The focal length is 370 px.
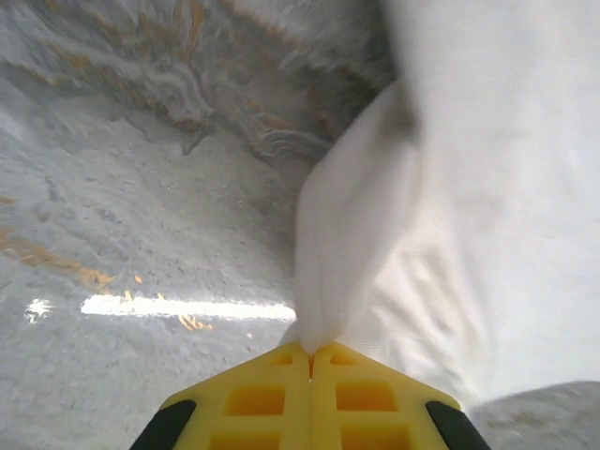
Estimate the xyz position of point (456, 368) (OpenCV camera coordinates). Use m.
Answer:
(0.107, 0.101, 0.257)

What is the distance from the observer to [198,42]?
0.152 m

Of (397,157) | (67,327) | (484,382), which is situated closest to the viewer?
(67,327)

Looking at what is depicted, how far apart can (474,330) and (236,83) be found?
0.221 meters

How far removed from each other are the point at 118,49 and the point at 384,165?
0.131m

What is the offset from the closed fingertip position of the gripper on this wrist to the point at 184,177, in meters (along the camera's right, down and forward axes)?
(-0.055, -0.057, 0.072)

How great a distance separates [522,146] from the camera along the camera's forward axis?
0.221 meters

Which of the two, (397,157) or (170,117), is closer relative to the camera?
(170,117)

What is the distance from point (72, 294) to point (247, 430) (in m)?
0.140

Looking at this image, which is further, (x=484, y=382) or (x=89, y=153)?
(x=484, y=382)

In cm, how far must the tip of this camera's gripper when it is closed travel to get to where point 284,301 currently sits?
10.8

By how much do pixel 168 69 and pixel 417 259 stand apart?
0.166 metres

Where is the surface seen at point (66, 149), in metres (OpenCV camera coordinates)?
(-0.096, -0.031, 0.146)

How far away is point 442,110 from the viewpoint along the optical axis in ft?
0.655

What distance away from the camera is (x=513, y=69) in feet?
0.670

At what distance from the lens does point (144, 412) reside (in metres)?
0.189

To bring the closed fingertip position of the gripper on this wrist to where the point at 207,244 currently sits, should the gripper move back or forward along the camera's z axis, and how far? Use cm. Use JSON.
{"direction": "forward", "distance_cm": 8.4}

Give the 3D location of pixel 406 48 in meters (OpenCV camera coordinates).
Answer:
(0.051, -0.089, 0.183)

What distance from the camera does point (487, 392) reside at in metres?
0.279

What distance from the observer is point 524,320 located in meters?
0.269

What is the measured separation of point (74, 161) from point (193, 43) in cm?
6.9

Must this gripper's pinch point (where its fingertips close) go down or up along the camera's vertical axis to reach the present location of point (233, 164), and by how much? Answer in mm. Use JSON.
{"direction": "up", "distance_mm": 63}

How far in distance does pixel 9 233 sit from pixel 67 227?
21 mm

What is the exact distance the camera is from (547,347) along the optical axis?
287 mm

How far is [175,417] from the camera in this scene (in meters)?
0.058

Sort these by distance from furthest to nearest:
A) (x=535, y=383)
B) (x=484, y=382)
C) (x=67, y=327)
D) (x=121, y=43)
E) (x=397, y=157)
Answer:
(x=535, y=383)
(x=484, y=382)
(x=397, y=157)
(x=67, y=327)
(x=121, y=43)

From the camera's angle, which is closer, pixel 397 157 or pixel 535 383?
pixel 397 157
